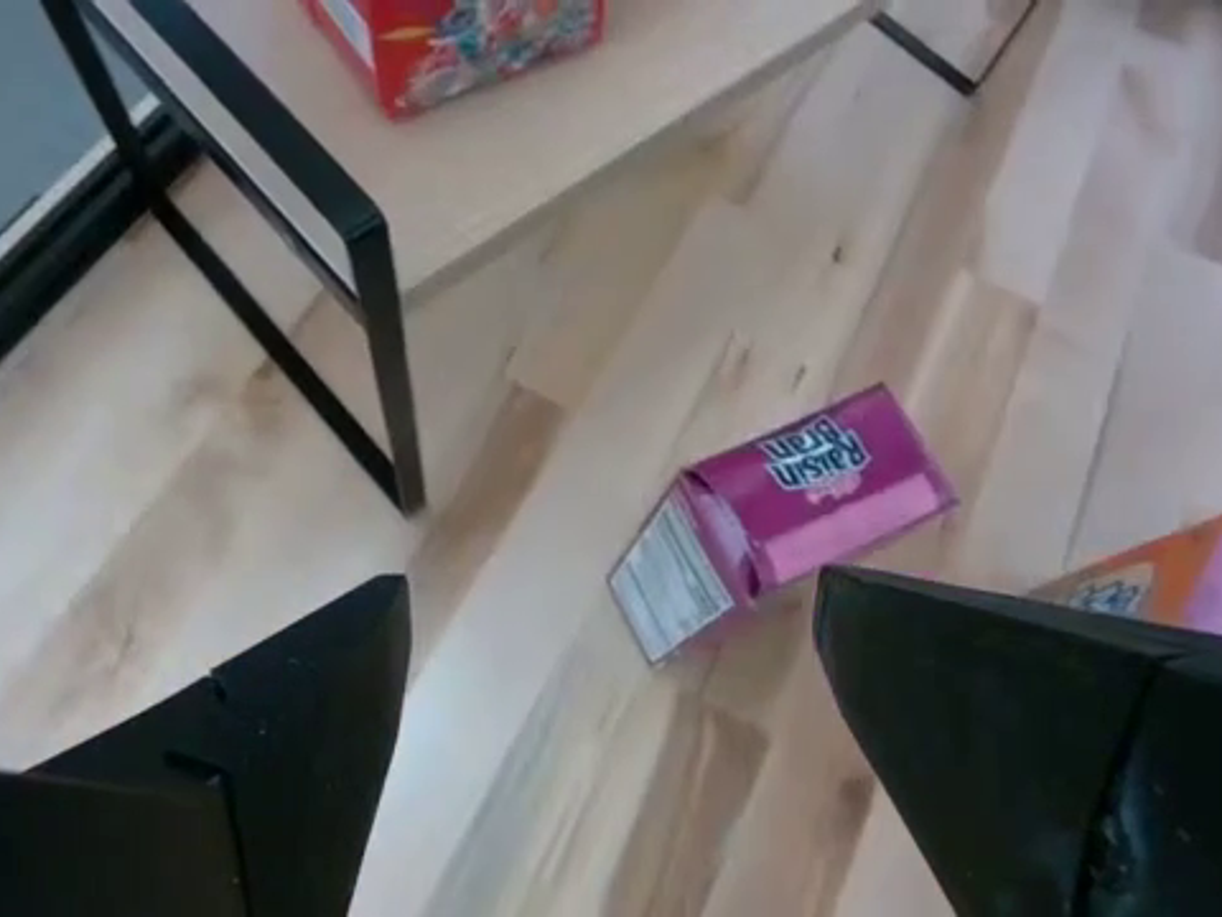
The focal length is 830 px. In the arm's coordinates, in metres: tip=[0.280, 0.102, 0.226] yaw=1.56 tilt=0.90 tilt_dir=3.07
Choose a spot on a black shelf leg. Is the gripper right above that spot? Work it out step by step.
Black shelf leg: at (388, 352)
Where the gripper would land: (515, 838)
Gap right in the picture ≈ -0.046 m
Gap up in the picture ≈ 0.107 m
Picture right, in the arm's axes = (cos(yaw), sin(yaw)) = (cos(1.56), sin(1.56)) = (0.011, 1.000)
Picture up, in the arm's axes = (-sin(yaw), cos(yaw)) = (-1.000, 0.011)
Move = gap right * picture right + gap up * picture up = -0.046 * (0.011, 1.000) + 0.107 * (-1.000, 0.011) = (-0.108, -0.045) m
Goal = tip + move = (0.280, 0.102) + (-0.108, -0.045) = (0.172, 0.057) m
Distance to move = sqrt((-0.108)^2 + (-0.045)^2) = 0.117 m
Lined up (within 0.02 m)? 0.117 >= 0.02, so no
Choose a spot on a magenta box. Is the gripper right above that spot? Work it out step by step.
Magenta box: at (782, 518)
Where the gripper would land: (515, 838)
Gap right in the picture ≈ 0.064 m
Gap up in the picture ≈ 0.064 m
Picture right, in the arm's axes = (cos(yaw), sin(yaw)) = (cos(1.56), sin(1.56)) = (0.011, 1.000)
Picture up, in the arm's axes = (-sin(yaw), cos(yaw)) = (-1.000, 0.011)
Move = gap right * picture right + gap up * picture up = 0.064 * (0.011, 1.000) + 0.064 * (-1.000, 0.011) = (-0.063, 0.065) m
Goal = tip + move = (0.280, 0.102) + (-0.063, 0.065) = (0.217, 0.167) m
Distance to move = sqrt((-0.063)^2 + 0.065^2) = 0.091 m
Lined up (within 0.02 m)? 0.091 >= 0.02, so no
